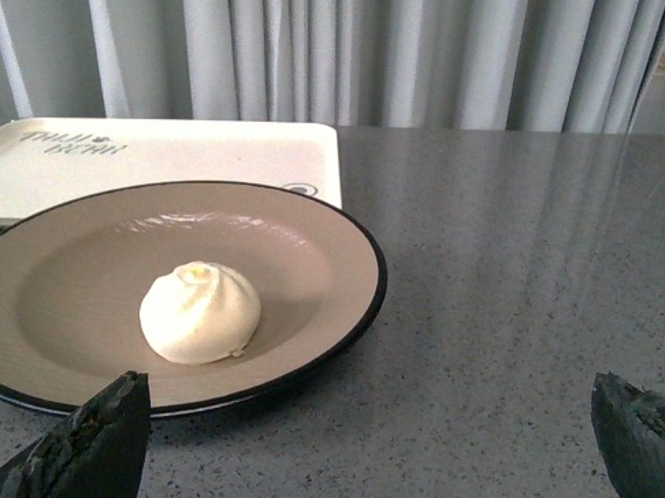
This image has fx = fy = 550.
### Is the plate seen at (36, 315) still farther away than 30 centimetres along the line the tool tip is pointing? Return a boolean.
false

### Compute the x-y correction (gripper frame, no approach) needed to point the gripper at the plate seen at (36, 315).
left by 15.3 centimetres / down by 9.2 centimetres

